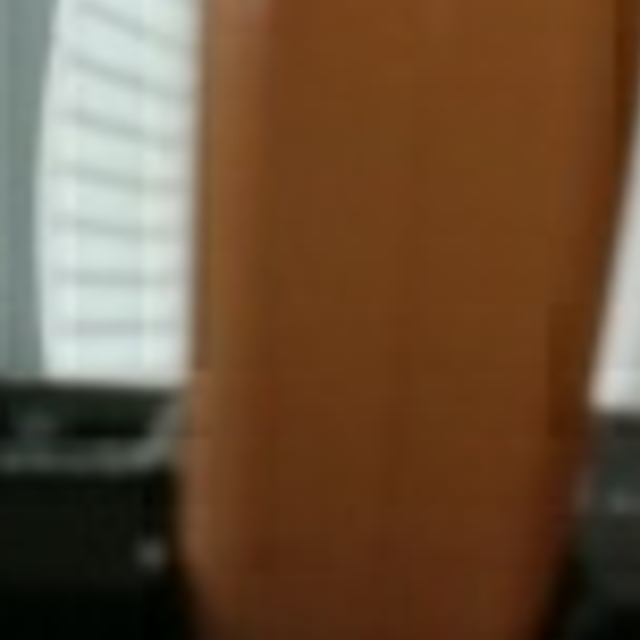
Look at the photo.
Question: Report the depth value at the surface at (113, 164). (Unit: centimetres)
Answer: 20.7 cm

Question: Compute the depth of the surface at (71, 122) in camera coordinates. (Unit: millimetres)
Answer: 210 mm

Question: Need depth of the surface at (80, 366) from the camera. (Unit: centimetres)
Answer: 21.6 cm

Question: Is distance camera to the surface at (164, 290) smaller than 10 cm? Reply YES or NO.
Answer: NO

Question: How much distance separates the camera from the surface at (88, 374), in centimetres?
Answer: 21.6 cm

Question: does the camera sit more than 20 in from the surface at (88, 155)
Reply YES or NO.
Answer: NO

